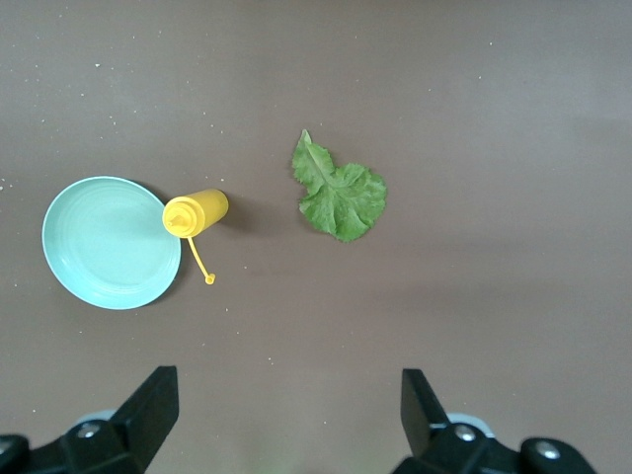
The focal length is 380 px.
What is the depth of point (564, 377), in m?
0.638
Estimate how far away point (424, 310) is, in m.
0.608
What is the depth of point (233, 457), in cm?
66.2
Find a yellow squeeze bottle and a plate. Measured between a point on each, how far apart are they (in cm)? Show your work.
Yellow squeeze bottle: pixel (190, 214), depth ≈ 41.8 cm
Plate: pixel (111, 251), depth ≈ 57.1 cm
Gap in the image plane ≈ 17.7 cm
Depth gap = 57.1 − 41.8 = 15.3 cm
Total distance = √(gap in the image plane² + depth gap²) = √(17.7² + 15.3²) = 23.4 cm
